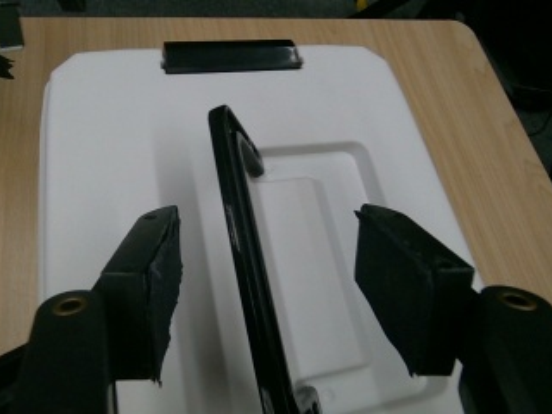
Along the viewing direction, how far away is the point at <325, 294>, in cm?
Roughly 15.3 cm.

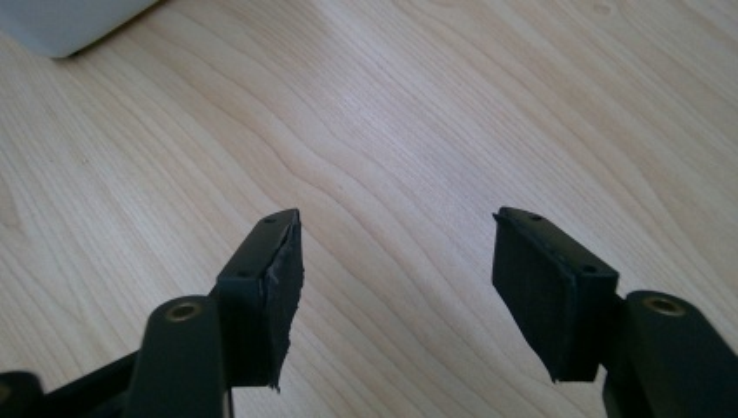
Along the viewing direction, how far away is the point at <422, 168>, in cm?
Roughly 18.0 cm.

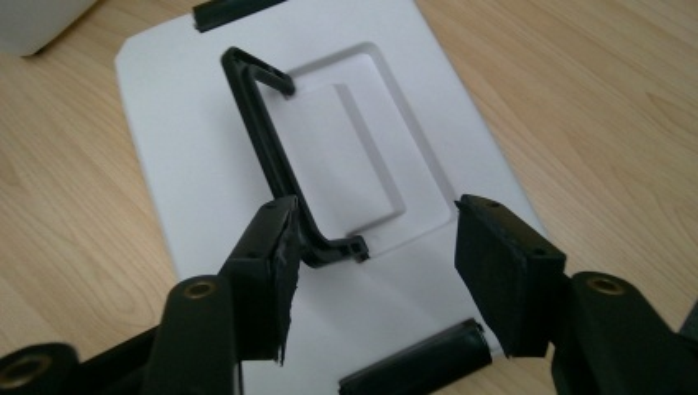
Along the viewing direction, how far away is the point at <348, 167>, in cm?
Roughly 17.9 cm.

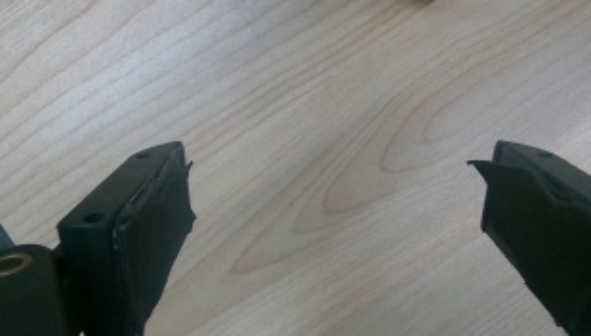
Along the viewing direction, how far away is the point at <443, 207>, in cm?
Roughly 17.8 cm.

